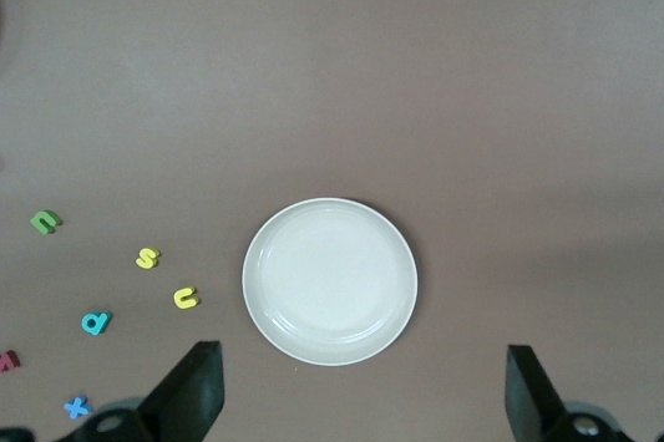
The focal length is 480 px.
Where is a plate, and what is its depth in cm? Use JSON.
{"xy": [329, 268], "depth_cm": 56.0}
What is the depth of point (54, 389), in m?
0.596
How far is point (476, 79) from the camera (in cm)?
52.9
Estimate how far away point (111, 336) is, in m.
0.585
